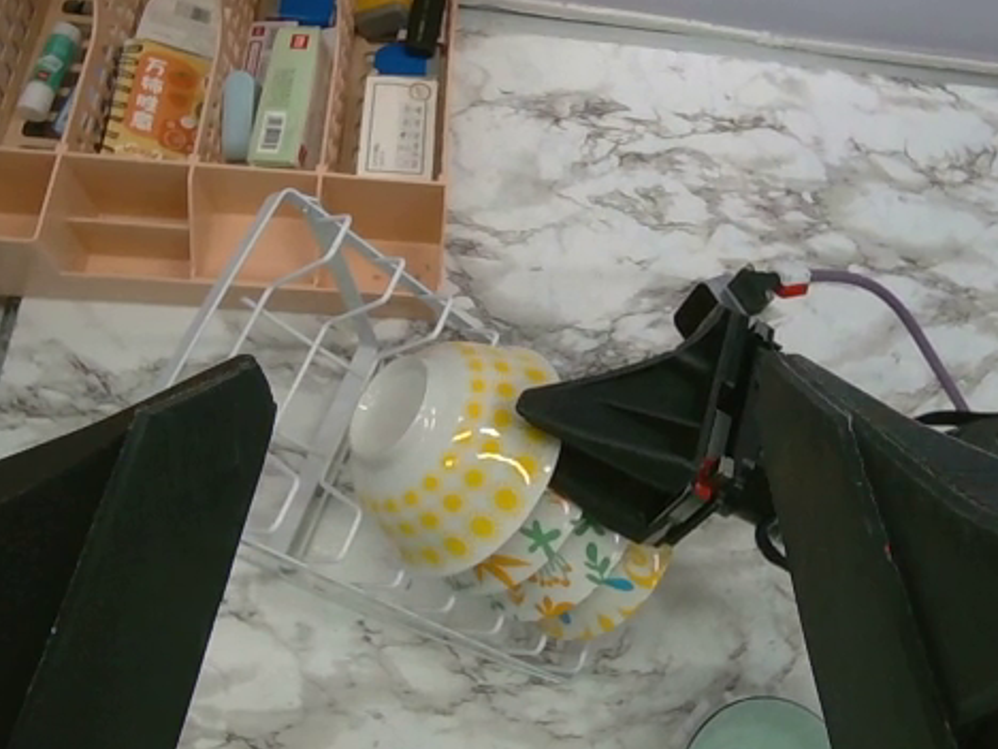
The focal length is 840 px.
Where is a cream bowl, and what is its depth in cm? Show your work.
Location: (453, 470)
Opposite edges: (454, 344), (454, 572)
Apparent size = 572 - 344 = 228 px
True size: about 10.2 cm
Depth = focal length * true size / apparent size = 840 * 10.2 / 228 = 37.6 cm
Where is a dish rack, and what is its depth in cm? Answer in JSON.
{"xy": [312, 532], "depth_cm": 52.7}
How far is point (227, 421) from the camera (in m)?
0.131
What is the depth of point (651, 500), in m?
0.378
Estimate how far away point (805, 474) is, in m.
0.122
